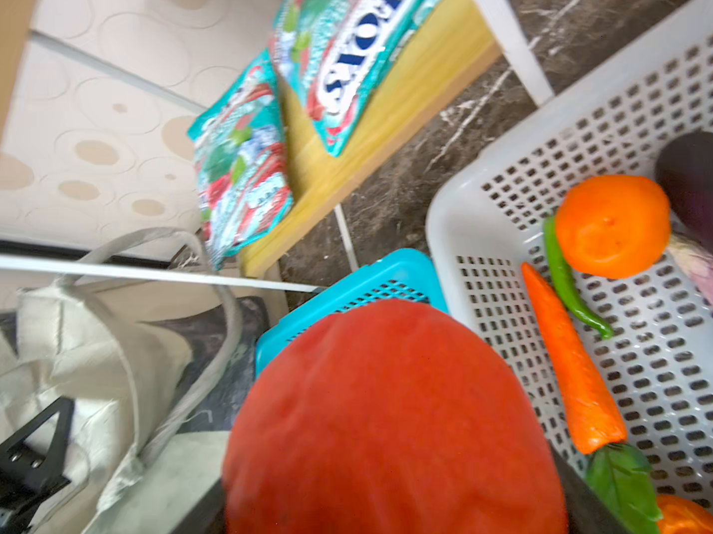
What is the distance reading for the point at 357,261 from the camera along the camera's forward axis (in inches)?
18.05

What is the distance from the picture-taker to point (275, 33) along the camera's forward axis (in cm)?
28.9

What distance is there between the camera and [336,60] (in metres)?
0.233

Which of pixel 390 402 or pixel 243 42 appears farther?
pixel 243 42

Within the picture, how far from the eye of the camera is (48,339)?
415 millimetres

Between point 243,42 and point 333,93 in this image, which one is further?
point 243,42

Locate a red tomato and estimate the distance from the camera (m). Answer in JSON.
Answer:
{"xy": [397, 434], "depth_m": 0.059}

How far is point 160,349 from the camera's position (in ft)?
1.017

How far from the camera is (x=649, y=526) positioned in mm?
174

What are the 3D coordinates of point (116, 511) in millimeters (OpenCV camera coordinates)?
(-200, 194, 313)

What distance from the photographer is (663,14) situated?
249 millimetres

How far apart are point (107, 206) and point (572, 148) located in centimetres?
84.9

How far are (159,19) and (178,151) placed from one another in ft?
0.766

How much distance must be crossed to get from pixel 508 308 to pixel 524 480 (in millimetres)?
231

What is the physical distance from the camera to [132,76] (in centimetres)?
52.9

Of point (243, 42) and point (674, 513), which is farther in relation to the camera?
point (243, 42)

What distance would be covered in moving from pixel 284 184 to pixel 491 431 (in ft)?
0.804

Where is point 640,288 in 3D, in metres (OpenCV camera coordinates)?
(0.222, 0.016, 0.235)
